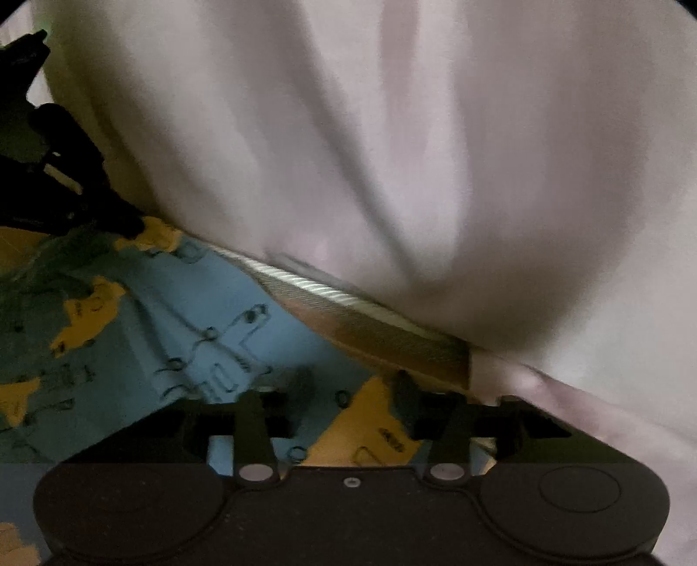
What's the depth to point [436, 296]?
A. 0.12 m B. 0.25 m C. 0.17 m
Answer: C
Is point [528, 365] nearer to the point the photo was taken from than point [473, 112]?
A. No B. Yes
Answer: A
Say the depth of point [143, 525].
A. 0.03 m B. 0.07 m C. 0.02 m
Answer: A
